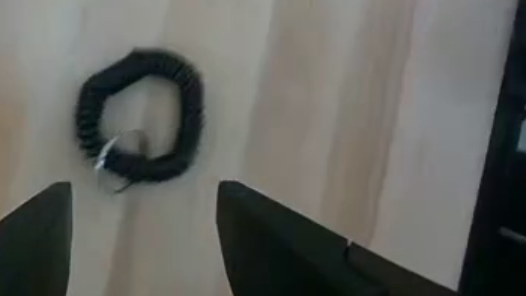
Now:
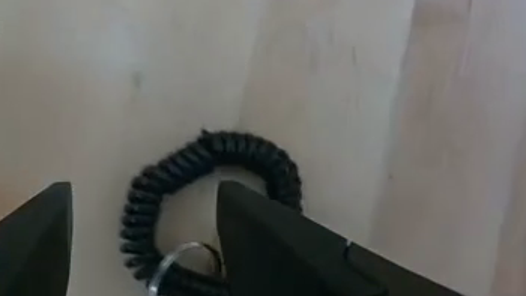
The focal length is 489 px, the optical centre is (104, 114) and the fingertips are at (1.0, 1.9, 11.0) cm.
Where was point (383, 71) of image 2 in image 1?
[261, 8]
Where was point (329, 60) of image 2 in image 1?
out of view
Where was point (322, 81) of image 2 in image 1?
[218, 13]
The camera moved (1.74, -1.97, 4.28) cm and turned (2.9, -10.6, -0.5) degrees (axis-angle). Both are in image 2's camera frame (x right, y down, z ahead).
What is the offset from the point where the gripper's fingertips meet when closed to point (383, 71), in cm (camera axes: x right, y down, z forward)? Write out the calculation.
Same point in image 1: (261, 8)
Lens distortion: small
With the camera's turn undone = (261, 8) rotated by (-2.9, 10.6, 0.5) degrees = (367, 28)
Parallax in y = 28 - 71 = -43 px
Pixels from centre = 28 - 114 = -86 px
Depth = (focal length * move down - pixels from centre * move ahead) / parallax = (489 * (-1.97) - (-86) * 4.28) / (-43) = (-963.33 - (-368.08)) / (-43) = -595.25 / (-43) = 13.8 cm
Right of the camera = (x - centre x) * depth / focal length = (383 - 104) * 13.8 / 489 = 7.9 cm
Down from the camera = (y - centre y) * depth / focal length = (71 - 114) * 13.8 / 489 = -1.2 cm
From the fingertips = (right, down, depth) - fingertips = (7.9, -1.2, 13.8) - (1.0, 1.9, 11.0) = (6.9, -3.1, 2.8) cm
Between the fingers? no
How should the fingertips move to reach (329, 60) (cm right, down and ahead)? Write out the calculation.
Same point in image 1: out of view, so can't triangulate
Depth ≈ 14.0 cm
Right of the camera = (x - centre x) * depth / focal length = (329 - 104) * 14.0 / 489 = 6.4 cm
Down from the camera = (y - centre y) * depth / focal length = (60 - 114) * 14.0 / 489 = -1.5 cm
From the fingertips = (right, down, depth) - fingertips = (6.4, -1.5, 14.0) - (1.0, 1.9, 11.0) = (5.4, -3.4, 3.0) cm
Between the fingers? no
